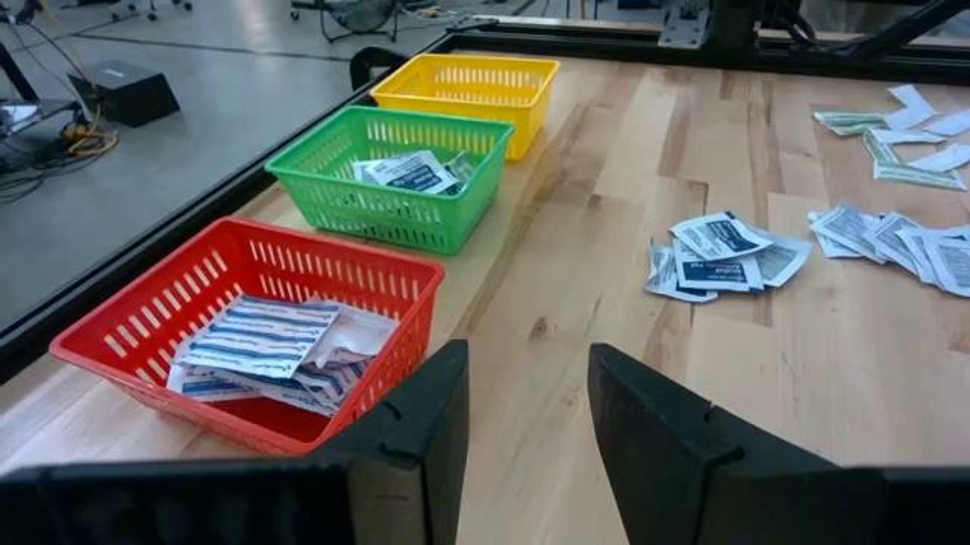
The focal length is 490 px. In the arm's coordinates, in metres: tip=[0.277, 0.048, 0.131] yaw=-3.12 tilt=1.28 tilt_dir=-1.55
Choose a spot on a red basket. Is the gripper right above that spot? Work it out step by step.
Red basket: at (250, 258)
Going straight down, the gripper lands: below the image
Offset right in the image ≈ -0.157 m
Offset up in the image ≈ 0.169 m
Image right, in the arm's axes = (cos(yaw), sin(yaw)) = (cos(-3.12), sin(-3.12)) = (-1.000, -0.022)
Image up, in the arm's axes = (-sin(yaw), cos(yaw)) = (0.022, -1.000)
Move = offset right × image right + offset up × image up = -0.157 × (-1.000, -0.022) + 0.169 × (0.022, -1.000) = (0.161, -0.166) m
Goal = tip + move = (0.277, 0.048) + (0.161, -0.166) = (0.438, -0.118) m
Distance to move = √(0.161² + (-0.166)²) = 0.231 m
Lined up (within 0.02 m)? 0.231 ≥ 0.02, so no
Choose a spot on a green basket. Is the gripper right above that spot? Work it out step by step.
Green basket: at (399, 217)
Going straight down, the gripper lands: below the image
Offset right in the image ≈ -0.071 m
Offset up in the image ≈ 0.212 m
Image right, in the arm's axes = (cos(yaw), sin(yaw)) = (cos(-3.12), sin(-3.12)) = (-1.000, -0.022)
Image up, in the arm's axes = (-sin(yaw), cos(yaw)) = (0.022, -1.000)
Move = offset right × image right + offset up × image up = -0.071 × (-1.000, -0.022) + 0.212 × (0.022, -1.000) = (0.076, -0.210) m
Goal = tip + move = (0.277, 0.048) + (0.076, -0.210) = (0.353, -0.162) m
Distance to move = √(0.076² + (-0.210)²) = 0.223 m
Lined up (within 0.02 m)? 0.223 ≥ 0.02, so no
